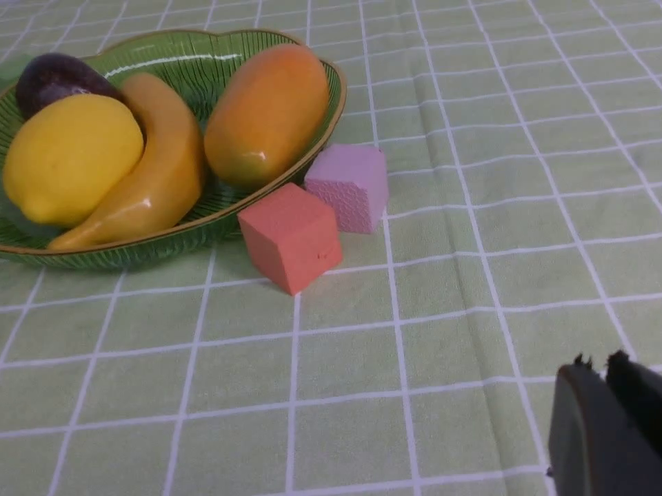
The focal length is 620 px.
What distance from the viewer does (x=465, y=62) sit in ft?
1.536

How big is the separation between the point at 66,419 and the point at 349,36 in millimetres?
382

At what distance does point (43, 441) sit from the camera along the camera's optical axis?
271mm

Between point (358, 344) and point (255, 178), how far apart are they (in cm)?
11.4

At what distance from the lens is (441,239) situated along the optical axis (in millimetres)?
328

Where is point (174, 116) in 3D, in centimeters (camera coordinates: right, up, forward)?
(-9.0, 7.6, 36.9)

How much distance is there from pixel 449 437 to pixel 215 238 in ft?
0.526

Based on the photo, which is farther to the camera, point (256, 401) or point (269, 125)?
point (269, 125)

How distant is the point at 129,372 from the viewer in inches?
11.52

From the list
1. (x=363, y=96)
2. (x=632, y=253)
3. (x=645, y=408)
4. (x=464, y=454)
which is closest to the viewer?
(x=645, y=408)

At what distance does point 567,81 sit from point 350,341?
0.855 feet

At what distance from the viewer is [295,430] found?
10.05 inches

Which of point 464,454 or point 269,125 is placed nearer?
point 464,454

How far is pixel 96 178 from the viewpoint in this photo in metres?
0.331

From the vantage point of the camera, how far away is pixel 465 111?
16.47 inches

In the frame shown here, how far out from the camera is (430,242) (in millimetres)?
328

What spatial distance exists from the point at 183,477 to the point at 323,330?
0.288ft

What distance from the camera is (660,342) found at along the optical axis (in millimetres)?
260

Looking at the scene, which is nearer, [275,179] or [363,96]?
[275,179]

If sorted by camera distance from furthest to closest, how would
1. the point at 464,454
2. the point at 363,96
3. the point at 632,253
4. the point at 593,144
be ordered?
the point at 363,96 → the point at 593,144 → the point at 632,253 → the point at 464,454

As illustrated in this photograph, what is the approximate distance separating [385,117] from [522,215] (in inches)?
5.32

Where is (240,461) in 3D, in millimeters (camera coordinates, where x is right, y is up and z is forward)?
(-36, -85, 249)

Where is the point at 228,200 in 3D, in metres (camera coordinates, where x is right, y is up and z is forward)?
(-0.062, 0.028, 0.379)
